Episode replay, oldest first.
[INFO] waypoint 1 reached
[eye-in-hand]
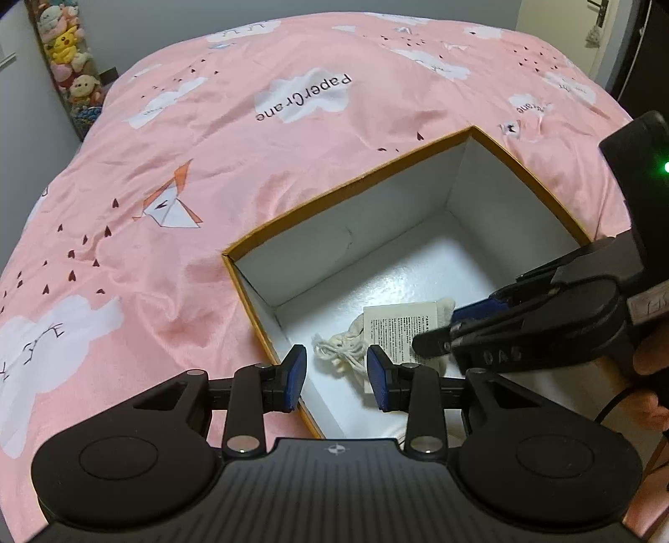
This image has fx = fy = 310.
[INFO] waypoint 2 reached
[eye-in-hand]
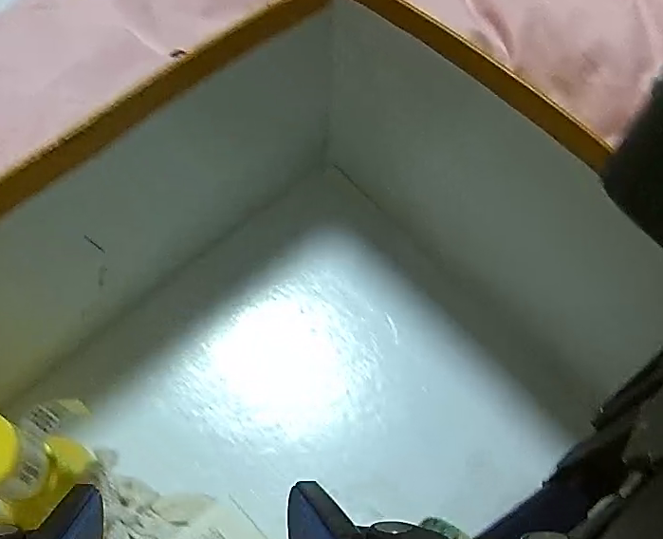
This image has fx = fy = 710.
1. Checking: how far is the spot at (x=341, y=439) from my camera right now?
Roughly 26.2 centimetres from the viewpoint.
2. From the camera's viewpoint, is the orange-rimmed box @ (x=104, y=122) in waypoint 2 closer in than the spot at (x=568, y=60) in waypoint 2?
yes
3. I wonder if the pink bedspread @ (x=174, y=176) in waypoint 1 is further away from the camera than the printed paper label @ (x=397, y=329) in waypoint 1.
yes
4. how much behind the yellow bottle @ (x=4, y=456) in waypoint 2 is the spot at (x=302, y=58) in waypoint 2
Something like 8.1 centimetres.
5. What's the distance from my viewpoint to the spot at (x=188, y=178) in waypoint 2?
Estimated at 25.3 centimetres.
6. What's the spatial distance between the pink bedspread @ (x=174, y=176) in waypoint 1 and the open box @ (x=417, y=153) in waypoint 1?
Just about 30.7 centimetres.
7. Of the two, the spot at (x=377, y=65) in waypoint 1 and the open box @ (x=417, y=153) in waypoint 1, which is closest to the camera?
I'd say the open box @ (x=417, y=153) in waypoint 1.
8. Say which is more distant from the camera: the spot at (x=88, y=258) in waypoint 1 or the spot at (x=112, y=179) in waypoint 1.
The spot at (x=112, y=179) in waypoint 1, it's more distant.
